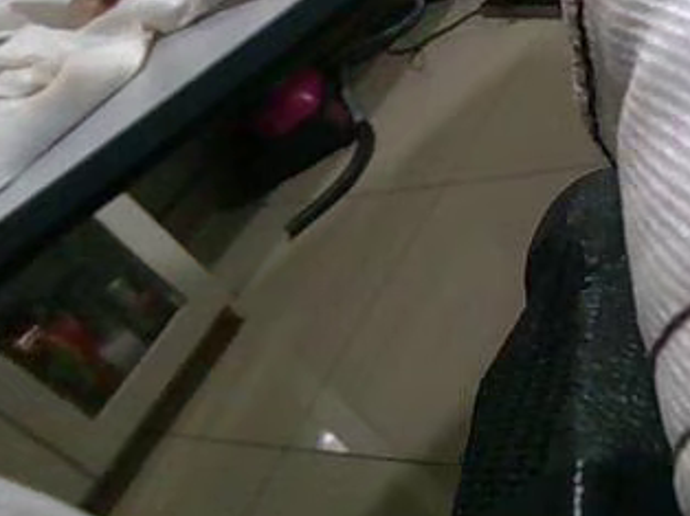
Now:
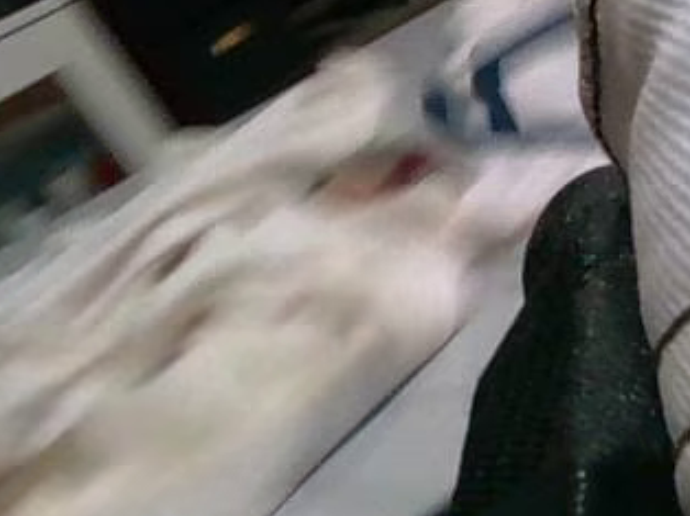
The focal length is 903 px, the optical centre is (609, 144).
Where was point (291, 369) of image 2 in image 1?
[23, 111]
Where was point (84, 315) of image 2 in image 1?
out of view
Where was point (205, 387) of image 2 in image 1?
out of view
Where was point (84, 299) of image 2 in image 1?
out of view
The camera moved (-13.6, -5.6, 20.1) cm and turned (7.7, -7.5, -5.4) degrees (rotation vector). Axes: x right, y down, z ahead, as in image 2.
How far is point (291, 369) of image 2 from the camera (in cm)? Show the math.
Same point in image 1: (23, 111)
Lens distortion: small
With the camera's turn undone = (23, 111) rotated by (-7.7, 7.5, 5.4) degrees = (178, 185)
Shift in y = 185 - 369 = -184 px
Pixels from centre = 185 - 144 = 41 px
Depth = (focal length · move down - pixels from centre · move ahead) / shift = (903 · (-5.6) - 41 · 20.1) / (-184) = (-5056.8 - 824.1) / (-184) = -5880.9 / (-184) = 32.0 cm
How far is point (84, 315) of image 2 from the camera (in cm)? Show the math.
Same point in image 1: out of view, so can't triangulate
Estimated depth ≈ 39.7 cm
